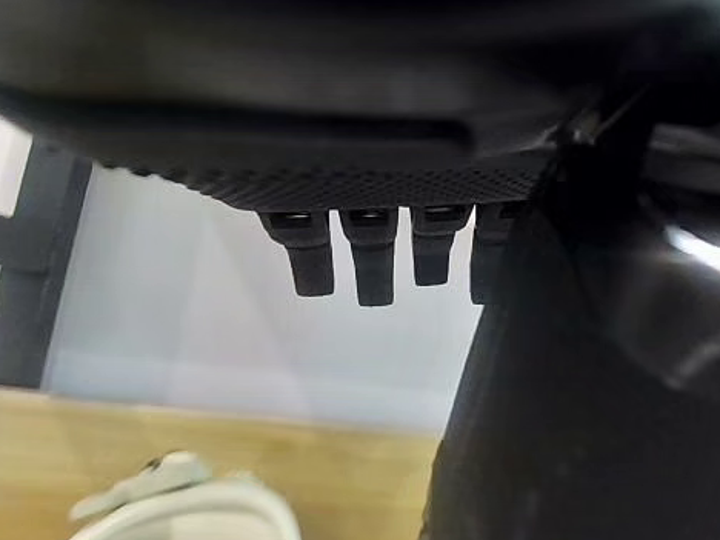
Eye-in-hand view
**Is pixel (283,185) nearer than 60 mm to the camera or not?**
no

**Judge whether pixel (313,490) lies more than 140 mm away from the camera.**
yes

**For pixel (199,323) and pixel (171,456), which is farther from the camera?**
pixel (199,323)

